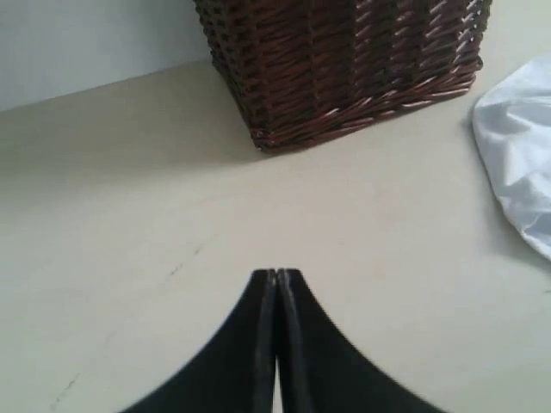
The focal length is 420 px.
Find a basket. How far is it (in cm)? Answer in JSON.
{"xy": [344, 61], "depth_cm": 40.5}
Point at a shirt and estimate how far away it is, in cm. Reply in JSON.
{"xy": [516, 154], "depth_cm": 39.1}
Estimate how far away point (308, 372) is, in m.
0.069
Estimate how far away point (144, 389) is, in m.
0.311
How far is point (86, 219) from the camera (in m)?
0.432
